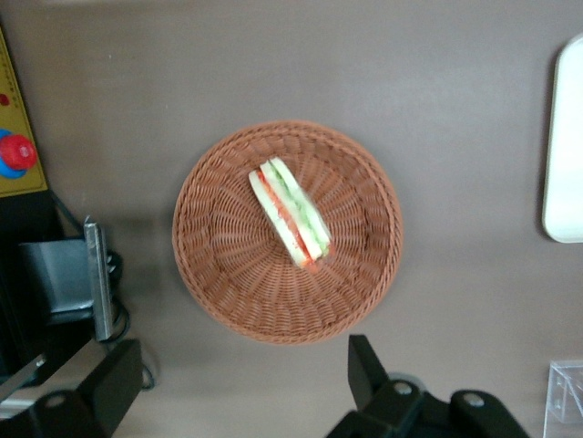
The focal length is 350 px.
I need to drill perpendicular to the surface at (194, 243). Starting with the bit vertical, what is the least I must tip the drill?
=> ~58 degrees
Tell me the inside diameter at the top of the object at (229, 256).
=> ~10.8 inches
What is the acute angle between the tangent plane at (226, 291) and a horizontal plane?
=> ~55 degrees
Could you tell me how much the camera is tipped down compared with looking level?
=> ~79 degrees
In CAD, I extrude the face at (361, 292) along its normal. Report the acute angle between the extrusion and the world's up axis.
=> ~60 degrees
